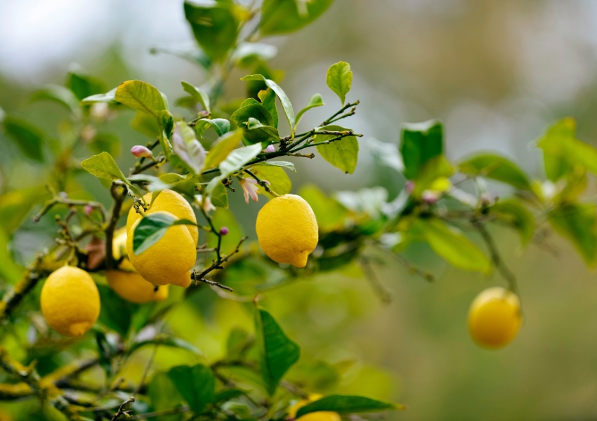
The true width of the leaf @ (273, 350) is 4.2 cm.
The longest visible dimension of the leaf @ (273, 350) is 9.0 cm.
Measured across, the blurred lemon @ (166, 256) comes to 6.0 cm.
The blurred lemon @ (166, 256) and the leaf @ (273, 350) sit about 22.5 cm from each other.
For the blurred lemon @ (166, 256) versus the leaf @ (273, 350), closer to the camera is the blurred lemon.
